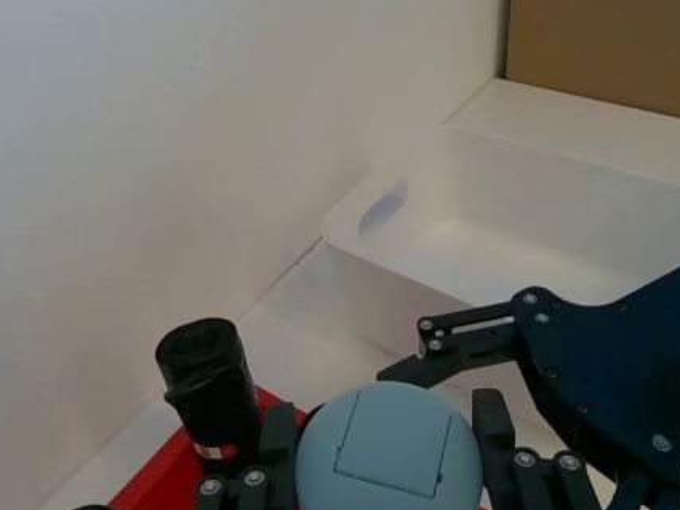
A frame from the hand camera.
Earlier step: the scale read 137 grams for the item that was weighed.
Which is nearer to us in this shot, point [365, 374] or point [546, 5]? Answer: point [365, 374]
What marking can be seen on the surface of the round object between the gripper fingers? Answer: It has a thin, dark, roughly square outline on its surface.
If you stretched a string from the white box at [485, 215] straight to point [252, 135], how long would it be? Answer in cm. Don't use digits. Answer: twenty-five centimetres
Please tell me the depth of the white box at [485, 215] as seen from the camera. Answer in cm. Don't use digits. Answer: sixty-three centimetres
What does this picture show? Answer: A black robot gripper holds a round light blue object near a white open box with a handle slot, with a dark cylindrical item and something red beside it.
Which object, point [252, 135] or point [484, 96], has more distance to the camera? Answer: point [484, 96]
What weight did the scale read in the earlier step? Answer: 137 grams
